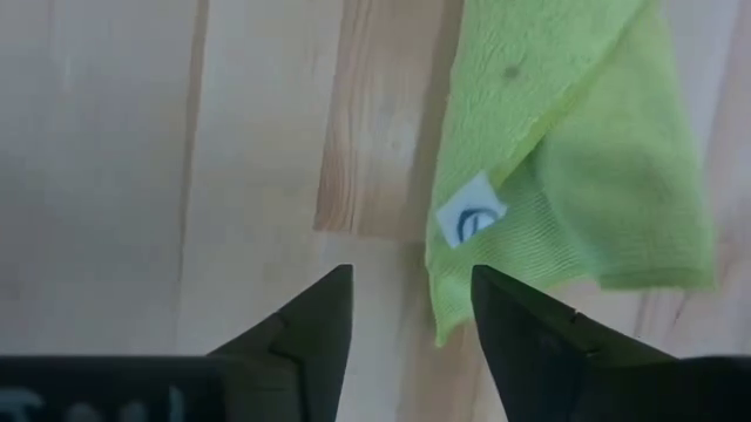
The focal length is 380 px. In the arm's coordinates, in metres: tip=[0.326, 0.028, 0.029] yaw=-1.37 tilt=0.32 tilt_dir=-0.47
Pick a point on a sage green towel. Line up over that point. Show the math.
Sage green towel: at (567, 130)
Spot straight below the gripper: (383, 249)
Offset right in the image: about 0.068 m
Offset up in the image: about 0.046 m
Image right, in the arm's axes = (cos(yaw), sin(yaw)) = (cos(-1.37), sin(-1.37)) = (0.199, -0.980)
Image up, in the arm's axes = (-sin(yaw), cos(yaw)) = (0.980, 0.199)
Move = offset right * image right + offset up * image up = 0.068 * (0.199, -0.980) + 0.046 * (0.980, 0.199) = (0.059, -0.057) m
Target = tip + move = (0.326, 0.028) + (0.059, -0.057) = (0.385, -0.029) m
Distance to move = sqrt(0.059^2 + (-0.057)^2) = 0.082 m
Lined up before moving (within 0.02 m)? 0.082 >= 0.02, so no
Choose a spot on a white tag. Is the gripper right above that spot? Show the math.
White tag: at (473, 210)
Spot straight below the gripper: (383, 249)
Offset right in the image: about 0.028 m
Offset up in the image: about 0.017 m
Image right, in the arm's axes = (cos(yaw), sin(yaw)) = (cos(-1.37), sin(-1.37)) = (0.199, -0.980)
Image up, in the arm's axes = (-sin(yaw), cos(yaw)) = (0.980, 0.199)
Move = offset right * image right + offset up * image up = 0.028 * (0.199, -0.980) + 0.017 * (0.980, 0.199) = (0.022, -0.024) m
Target = tip + move = (0.326, 0.028) + (0.022, -0.024) = (0.348, 0.004) m
Distance to move = sqrt(0.022^2 + (-0.024)^2) = 0.033 m
Lined up (within 0.02 m)? 0.033 >= 0.02, so no
